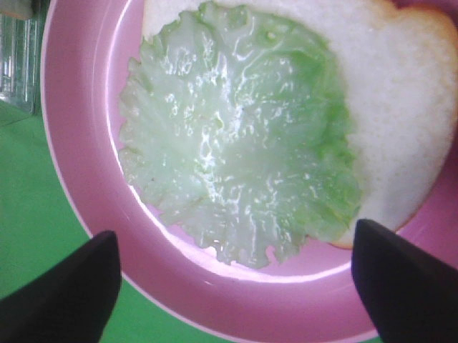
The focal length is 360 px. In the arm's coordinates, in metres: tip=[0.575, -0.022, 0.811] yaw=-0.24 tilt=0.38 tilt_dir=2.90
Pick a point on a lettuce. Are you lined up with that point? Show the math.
Lettuce: at (236, 143)
Where the gripper would land: (262, 198)
Offset right in the image: about -0.013 m
Offset up in the image: about 0.024 m
Image right, in the arm's axes = (cos(yaw), sin(yaw)) = (cos(-0.24), sin(-0.24)) = (0.971, -0.238)
Image up, in the arm's axes = (-sin(yaw), cos(yaw)) = (0.238, 0.971)
Move = offset right * image right + offset up * image up = -0.013 * (0.971, -0.238) + 0.024 * (0.238, 0.971) = (-0.007, 0.026) m
Target = tip + move = (0.575, -0.022) + (-0.007, 0.026) = (0.568, 0.004) m
Distance to move = sqrt((-0.007)^2 + 0.026^2) = 0.027 m
Lined up (within 0.02 m)? 0.027 >= 0.02, so no
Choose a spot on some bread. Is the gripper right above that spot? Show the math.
Bread: at (387, 106)
Where the gripper would land: (262, 198)
Offset right in the image: about 0.043 m
Offset up in the image: about 0.044 m
Image right, in the arm's axes = (cos(yaw), sin(yaw)) = (cos(-0.24), sin(-0.24)) = (0.971, -0.238)
Image up, in the arm's axes = (-sin(yaw), cos(yaw)) = (0.238, 0.971)
Move = offset right * image right + offset up * image up = 0.043 * (0.971, -0.238) + 0.044 * (0.238, 0.971) = (0.052, 0.032) m
Target = tip + move = (0.575, -0.022) + (0.052, 0.032) = (0.627, 0.010) m
Distance to move = sqrt(0.052^2 + 0.032^2) = 0.061 m
Lined up (within 0.02 m)? 0.061 >= 0.02, so no
